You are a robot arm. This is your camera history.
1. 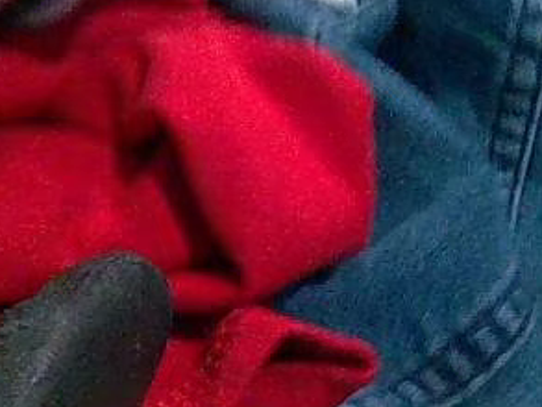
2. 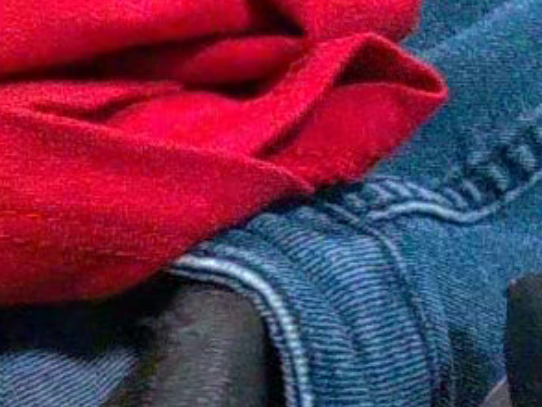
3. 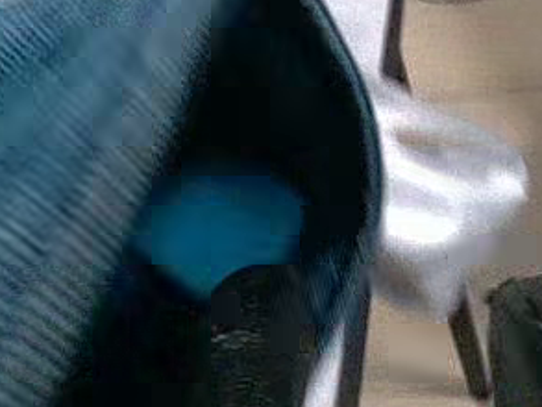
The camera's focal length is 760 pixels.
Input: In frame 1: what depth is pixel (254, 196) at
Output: 4.9in
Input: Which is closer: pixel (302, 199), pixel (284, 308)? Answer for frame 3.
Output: Pixel (284, 308)
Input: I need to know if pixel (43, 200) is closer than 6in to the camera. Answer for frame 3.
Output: Yes
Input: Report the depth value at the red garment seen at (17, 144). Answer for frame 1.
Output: 4.9in
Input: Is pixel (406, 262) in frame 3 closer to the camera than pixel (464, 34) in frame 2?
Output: No
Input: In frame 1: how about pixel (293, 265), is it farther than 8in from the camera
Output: No
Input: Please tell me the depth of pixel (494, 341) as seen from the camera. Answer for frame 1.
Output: 5.6in
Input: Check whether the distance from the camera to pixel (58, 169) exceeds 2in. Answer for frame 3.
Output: Yes
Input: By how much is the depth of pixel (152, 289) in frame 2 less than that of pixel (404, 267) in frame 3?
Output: 3.8in
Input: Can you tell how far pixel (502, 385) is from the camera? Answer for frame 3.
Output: 3.5in
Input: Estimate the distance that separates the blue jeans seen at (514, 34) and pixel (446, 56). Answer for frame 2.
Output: 0.7in
